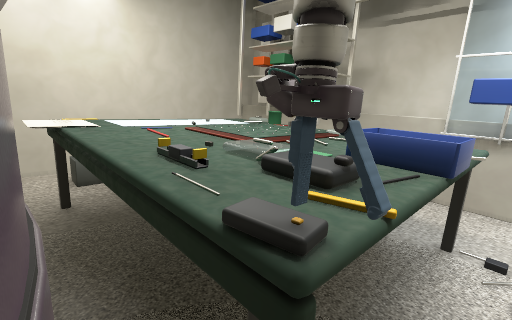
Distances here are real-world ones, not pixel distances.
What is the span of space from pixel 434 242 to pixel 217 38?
13.179ft

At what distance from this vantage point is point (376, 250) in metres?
1.869

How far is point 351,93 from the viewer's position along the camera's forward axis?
0.359m

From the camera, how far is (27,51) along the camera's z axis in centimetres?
282.4

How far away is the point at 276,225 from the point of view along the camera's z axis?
446 millimetres

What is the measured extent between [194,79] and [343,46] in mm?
4136

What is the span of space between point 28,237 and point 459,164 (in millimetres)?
1218

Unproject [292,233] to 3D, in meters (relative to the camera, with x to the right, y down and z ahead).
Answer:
(0.058, 0.116, 0.423)

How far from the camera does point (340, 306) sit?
1329mm

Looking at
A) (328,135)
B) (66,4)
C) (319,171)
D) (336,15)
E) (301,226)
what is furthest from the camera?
(66,4)

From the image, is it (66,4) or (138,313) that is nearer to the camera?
(138,313)

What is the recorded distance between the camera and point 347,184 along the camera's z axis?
820mm

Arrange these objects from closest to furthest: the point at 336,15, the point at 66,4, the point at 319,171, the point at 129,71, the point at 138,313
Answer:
the point at 336,15 < the point at 319,171 < the point at 138,313 < the point at 66,4 < the point at 129,71

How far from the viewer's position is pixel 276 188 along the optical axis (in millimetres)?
745

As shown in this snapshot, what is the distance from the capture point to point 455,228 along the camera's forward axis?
6.048ft

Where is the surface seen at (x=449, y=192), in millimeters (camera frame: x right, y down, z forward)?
(2014, 338, 2781)

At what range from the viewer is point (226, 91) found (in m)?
4.677

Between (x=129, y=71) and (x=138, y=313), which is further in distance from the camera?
(x=129, y=71)

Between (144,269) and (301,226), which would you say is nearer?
(301,226)

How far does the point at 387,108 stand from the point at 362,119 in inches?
13.47

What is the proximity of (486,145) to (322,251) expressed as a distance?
9.697 ft

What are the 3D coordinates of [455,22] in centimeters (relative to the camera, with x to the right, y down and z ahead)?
(207.6, -143.1, 278.0)

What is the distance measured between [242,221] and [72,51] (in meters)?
3.614
